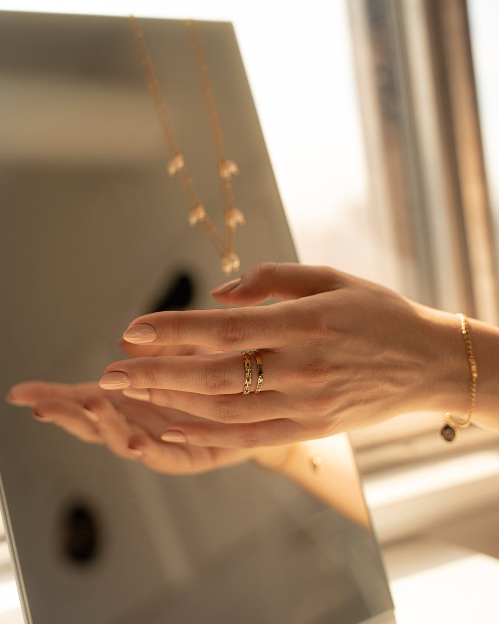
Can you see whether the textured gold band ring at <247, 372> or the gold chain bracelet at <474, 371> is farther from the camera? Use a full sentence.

Between the gold chain bracelet at <474, 371> and the textured gold band ring at <247, 372>, the one that lies farther from the camera is the gold chain bracelet.

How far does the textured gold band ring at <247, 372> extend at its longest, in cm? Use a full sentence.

Measured end to end, the textured gold band ring at <247, 372> is approximately 1.9 centimeters.

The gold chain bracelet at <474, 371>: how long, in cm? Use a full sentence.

The longest visible dimension of the gold chain bracelet at <474, 371> is 7.1 centimeters.

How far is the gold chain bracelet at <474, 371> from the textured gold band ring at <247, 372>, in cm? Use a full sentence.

Measured point to point, the gold chain bracelet at <474, 371> and the textured gold band ring at <247, 372> are 13.4 centimeters apart.

